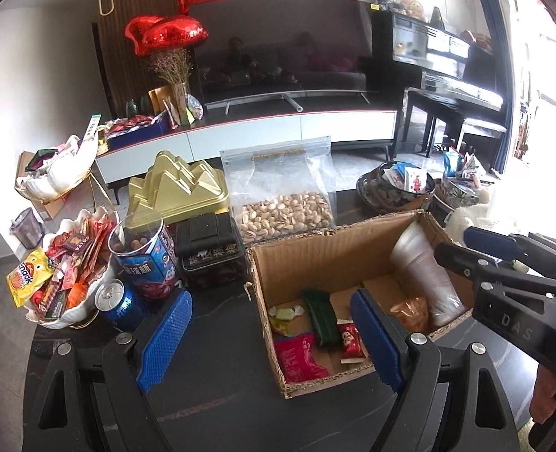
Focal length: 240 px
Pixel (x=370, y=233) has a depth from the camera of 27.3 centimetres.
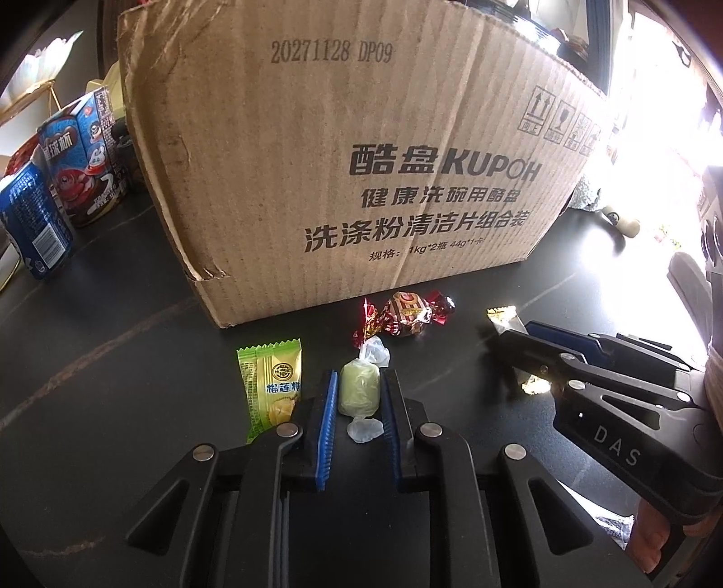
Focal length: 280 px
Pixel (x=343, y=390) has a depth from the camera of 12.0 centimetres.
